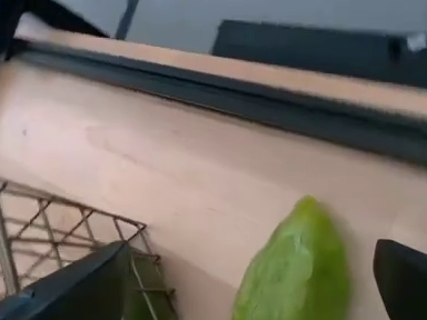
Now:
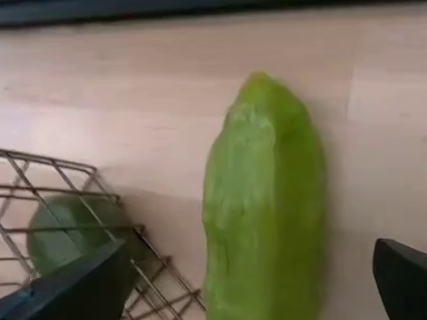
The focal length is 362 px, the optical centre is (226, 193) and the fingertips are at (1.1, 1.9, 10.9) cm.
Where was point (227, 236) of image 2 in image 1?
out of view
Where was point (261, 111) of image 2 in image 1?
[305, 241]
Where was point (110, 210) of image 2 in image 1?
[150, 271]
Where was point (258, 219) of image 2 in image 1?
out of view
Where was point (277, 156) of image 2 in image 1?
[310, 288]
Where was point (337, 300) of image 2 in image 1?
out of view
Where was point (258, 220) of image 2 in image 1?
out of view
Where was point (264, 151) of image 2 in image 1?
[299, 279]
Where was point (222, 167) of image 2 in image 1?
[261, 277]
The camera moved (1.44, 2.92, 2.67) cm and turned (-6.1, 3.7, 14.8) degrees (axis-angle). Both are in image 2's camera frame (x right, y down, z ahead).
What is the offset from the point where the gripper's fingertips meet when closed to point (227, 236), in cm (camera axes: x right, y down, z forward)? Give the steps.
Same point in image 1: out of view, so can't triangulate
Depth ≈ 14.6 cm
Right of the camera = (x − centre x) × depth / focal length = (227 − 226) × 14.6 / 362 = 0.0 cm
Down from the camera = (y − centre y) × depth / focal length = (236 − 193) × 14.6 / 362 = 1.7 cm
Offset = (right, down, depth) − fingertips = (0.0, 1.7, 14.6) − (1.1, 1.9, 10.9) = (-1.1, -0.2, 3.7) cm
Is that point where the fingertips would close? no
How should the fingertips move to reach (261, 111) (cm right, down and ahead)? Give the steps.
Same point in image 1: (305, 241)
Lens distortion: small
Corrected for the turn = (305, 241) rotated by (6.1, -3.7, -14.8) degrees = (285, 184)
Parallax in y = 184 − 111 = 73 px
Pixels from centre = 184 − 193 = -9 px
Depth = (focal length × move down − pixels from centre × move ahead) / parallax = (362 × 2.92 − (-9) × 2.67) / 73 = (1057.04 − (-24.03)) / 73 = 1081.07 / 73 = 14.8 cm
Right of the camera = (x − centre x) × depth / focal length = (261 − 226) × 14.8 / 362 = 1.4 cm
Down from the camera = (y − centre y) × depth / focal length = (111 − 193) × 14.8 / 362 = -3.4 cm
Offset = (right, down, depth) − fingertips = (1.4, -3.4, 14.8) − (1.1, 1.9, 10.9) = (0.3, -5.3, 3.9) cm
Is that point where the fingertips would close? no
